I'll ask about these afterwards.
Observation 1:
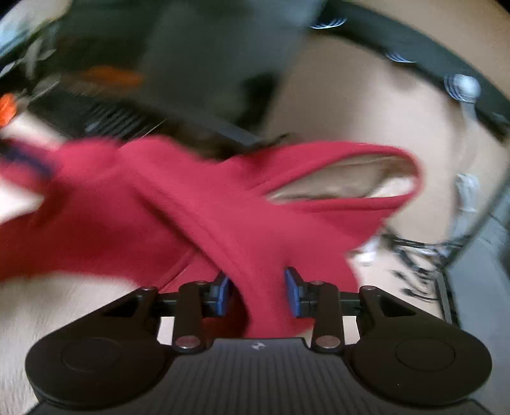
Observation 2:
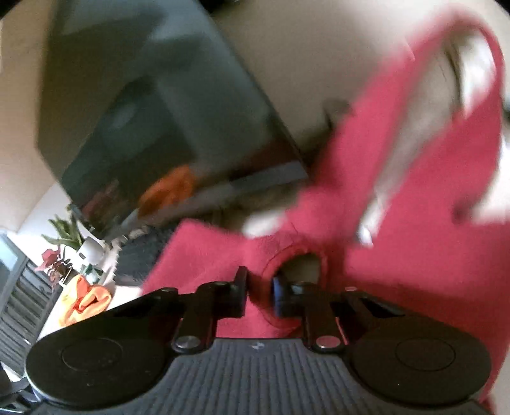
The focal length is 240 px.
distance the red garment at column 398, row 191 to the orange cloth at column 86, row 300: 781 millimetres
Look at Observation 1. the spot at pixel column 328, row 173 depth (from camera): 301 millimetres
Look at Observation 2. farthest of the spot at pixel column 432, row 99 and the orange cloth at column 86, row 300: the orange cloth at column 86, row 300
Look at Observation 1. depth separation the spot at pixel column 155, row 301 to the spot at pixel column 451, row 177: 280 millimetres
